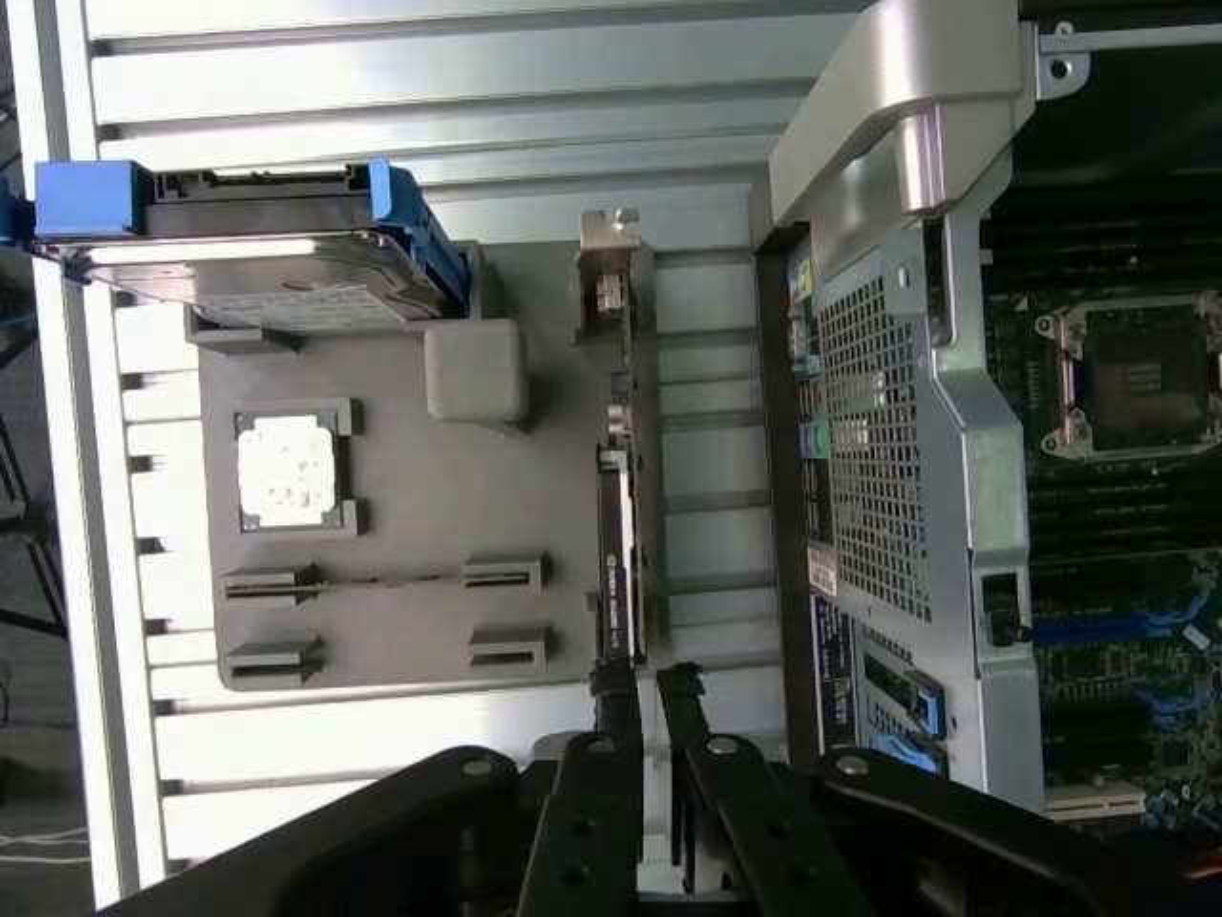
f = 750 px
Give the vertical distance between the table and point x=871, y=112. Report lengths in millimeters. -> about 157 millimetres
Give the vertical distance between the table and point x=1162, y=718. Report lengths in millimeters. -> about 18 millimetres
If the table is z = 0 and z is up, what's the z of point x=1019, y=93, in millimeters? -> about 166 millimetres
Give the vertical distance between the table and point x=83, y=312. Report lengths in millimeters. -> about 0 millimetres
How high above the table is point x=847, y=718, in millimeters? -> about 18 millimetres
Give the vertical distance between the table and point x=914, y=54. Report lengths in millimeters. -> about 165 millimetres
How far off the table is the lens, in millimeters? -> about 368 millimetres
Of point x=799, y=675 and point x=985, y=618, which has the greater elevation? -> point x=985, y=618
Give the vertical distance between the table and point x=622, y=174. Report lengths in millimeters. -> about 0 millimetres
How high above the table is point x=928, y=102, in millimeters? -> about 165 millimetres
